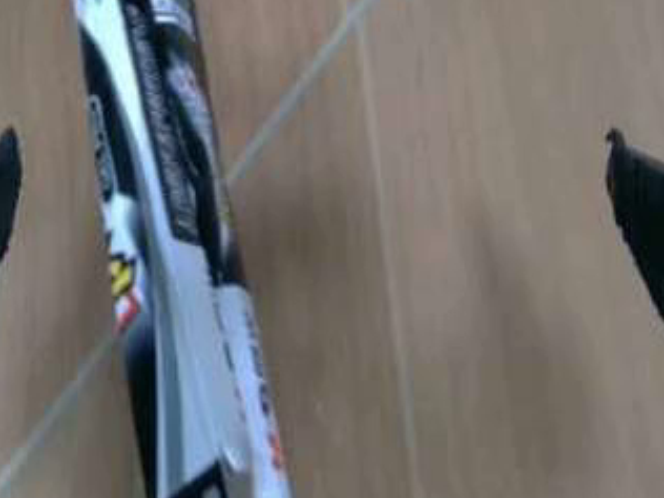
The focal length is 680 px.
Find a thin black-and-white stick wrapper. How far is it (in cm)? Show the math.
Position in the image: (173, 249)
Edges: (99, 194), (219, 174)
Apparent size = sqrt((219 - 99)**2 + (194 - 174)**2) = 122 px
True size ~ 3.2 cm
Depth = focal length * true size / apparent size = 680 * 3.2 / 122 = 17.8 cm
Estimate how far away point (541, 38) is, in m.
0.23
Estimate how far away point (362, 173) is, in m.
0.21
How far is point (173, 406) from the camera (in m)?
0.15
